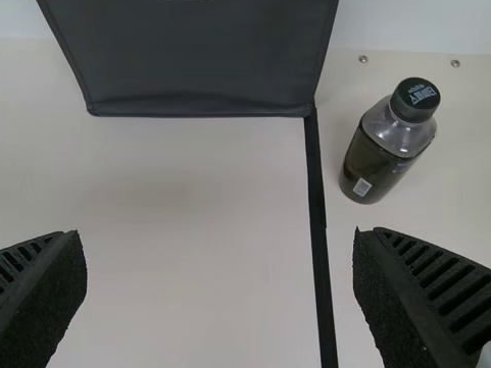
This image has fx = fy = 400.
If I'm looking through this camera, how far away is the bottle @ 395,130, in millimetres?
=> Around 370 mm.
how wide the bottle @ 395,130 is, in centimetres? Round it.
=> Around 7 cm.
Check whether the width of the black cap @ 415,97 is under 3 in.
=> Yes.
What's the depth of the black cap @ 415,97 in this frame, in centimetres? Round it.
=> Around 35 cm.
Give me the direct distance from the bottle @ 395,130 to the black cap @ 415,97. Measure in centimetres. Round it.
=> Around 3 cm.
